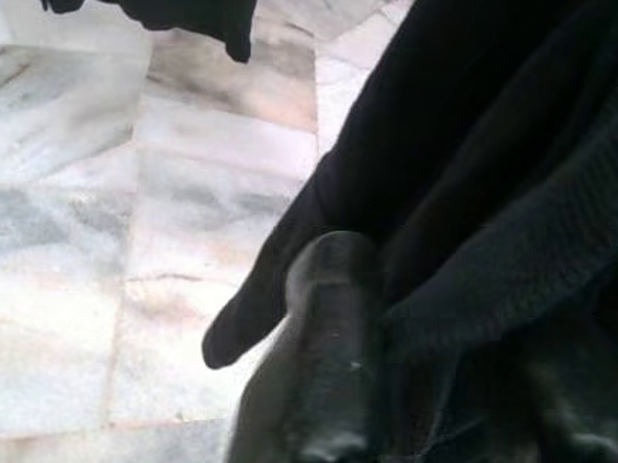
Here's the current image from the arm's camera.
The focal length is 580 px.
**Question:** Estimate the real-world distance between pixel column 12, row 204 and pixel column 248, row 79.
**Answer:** 45.2 cm

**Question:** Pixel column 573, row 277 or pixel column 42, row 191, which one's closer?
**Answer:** Pixel column 573, row 277

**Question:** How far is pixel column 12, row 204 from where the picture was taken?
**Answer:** 86.5 cm

